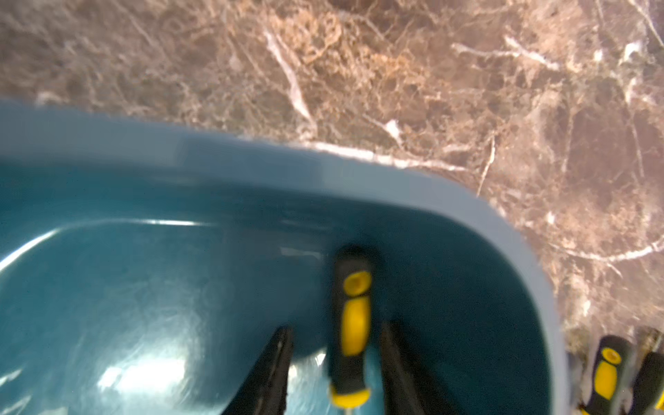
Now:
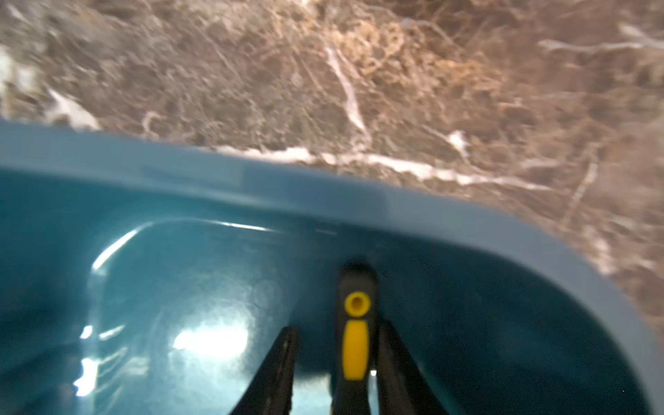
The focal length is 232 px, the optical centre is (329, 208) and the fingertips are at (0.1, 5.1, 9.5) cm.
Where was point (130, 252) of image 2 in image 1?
[28, 269]
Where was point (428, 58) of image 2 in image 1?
[364, 52]
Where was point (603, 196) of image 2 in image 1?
[500, 174]
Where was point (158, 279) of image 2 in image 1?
[74, 296]
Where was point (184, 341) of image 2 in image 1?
[119, 364]
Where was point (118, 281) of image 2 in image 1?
[13, 307]
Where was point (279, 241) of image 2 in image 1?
[230, 235]
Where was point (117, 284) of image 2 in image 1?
[12, 311]
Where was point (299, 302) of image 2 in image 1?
[256, 297]
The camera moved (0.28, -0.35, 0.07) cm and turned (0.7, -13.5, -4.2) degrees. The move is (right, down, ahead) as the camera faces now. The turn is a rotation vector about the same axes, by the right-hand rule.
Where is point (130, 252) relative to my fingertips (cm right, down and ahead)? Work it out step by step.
Same point in image 1: (28, 269)
Lens distortion: small
Corrected for the turn = (28, 269) rotated by (-0.7, 13.5, 4.2) degrees = (139, 243)
Parallax in x = 139 - 130 = 9 px, too small to triangulate
Estimated depth ≈ 8.7 cm
Right of the camera = (x - centre x) × depth / focal length = (130 - 329) × 8.7 / 232 = -7.5 cm
Down from the camera = (y - centre y) × depth / focal length = (252 - 208) × 8.7 / 232 = 1.6 cm
Offset = (right, down, depth) - fingertips = (-7.5, 1.6, 8.7) - (0.1, 5.1, 9.5) = (-7.6, -3.5, -0.8) cm
Between the fingers? no
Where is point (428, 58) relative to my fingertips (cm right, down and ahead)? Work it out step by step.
Same point in image 1: (364, 52)
Lens distortion: small
Corrected for the turn = (364, 52) rotated by (-0.7, 13.5, 4.2) degrees = (435, 50)
Parallax in y = 50 - 58 = -8 px, too small to triangulate
Estimated depth ≈ 9.7 cm
Right of the camera ≈ 4.2 cm
Down from the camera ≈ -5.8 cm
Offset = (right, down, depth) - fingertips = (4.2, -5.8, 9.7) - (0.1, 5.1, 9.5) = (4.1, -10.9, 0.2) cm
Between the fingers? no
